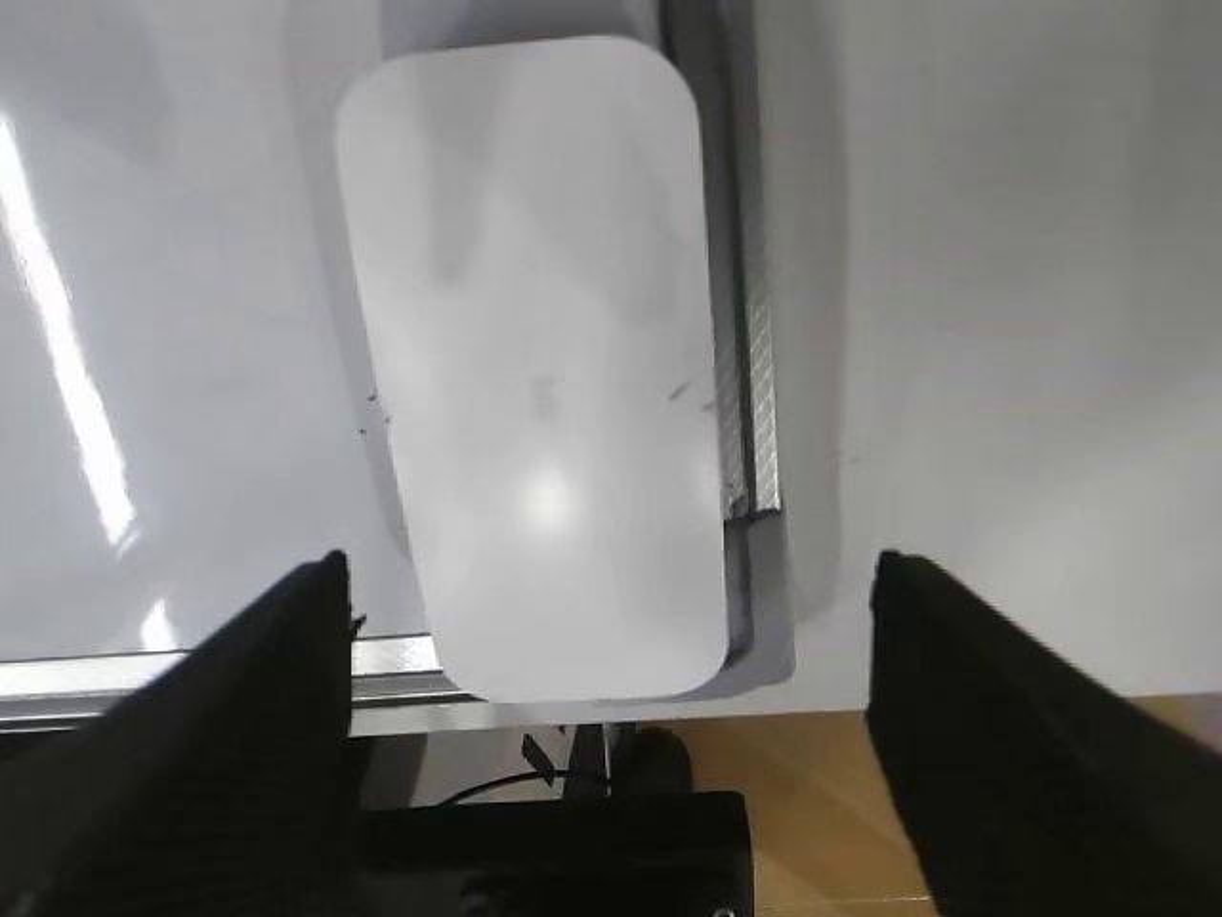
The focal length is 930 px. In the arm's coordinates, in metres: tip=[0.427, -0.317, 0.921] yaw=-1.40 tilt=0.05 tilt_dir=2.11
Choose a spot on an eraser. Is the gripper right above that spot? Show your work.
Eraser: at (537, 365)
Spot straight below the gripper: (615, 429)
Offset right in the picture ≈ -0.014 m
Offset up in the picture ≈ 0.012 m
Picture right, in the arm's axes = (cos(yaw), sin(yaw)) = (cos(-1.40), sin(-1.40)) = (0.170, -0.985)
Picture up, in the arm's axes = (-sin(yaw), cos(yaw)) = (0.985, 0.170)
Move = offset right × picture right + offset up × picture up = -0.014 × (0.170, -0.985) + 0.012 × (0.985, 0.170) = (0.009, 0.016) m
Goal = tip + move = (0.427, -0.317) + (0.009, 0.016) = (0.436, -0.301) m
Length of the move = √(0.009² + 0.016²) = 0.018 m
Lined up (within 0.02 m)? 0.018 < 0.02, so yes
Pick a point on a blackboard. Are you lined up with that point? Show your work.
Blackboard: at (174, 287)
Spot straight below the gripper: (615, 429)
Offset right in the picture ≈ -0.094 m
Offset up in the picture ≈ 0.014 m
Picture right, in the arm's axes = (cos(yaw), sin(yaw)) = (cos(-1.40), sin(-1.40)) = (0.170, -0.985)
Picture up, in the arm's axes = (-sin(yaw), cos(yaw)) = (0.985, 0.170)
Move = offset right × picture right + offset up × picture up = -0.094 × (0.170, -0.985) + 0.014 × (0.985, 0.170) = (-0.002, 0.095) m
Goal = tip + move = (0.427, -0.317) + (-0.002, 0.095) = (0.425, -0.222) m
Length of the move = √((-0.002)² + 0.095²) = 0.095 m
Lined up (within 0.02 m)? 0.095 ≥ 0.02, so no
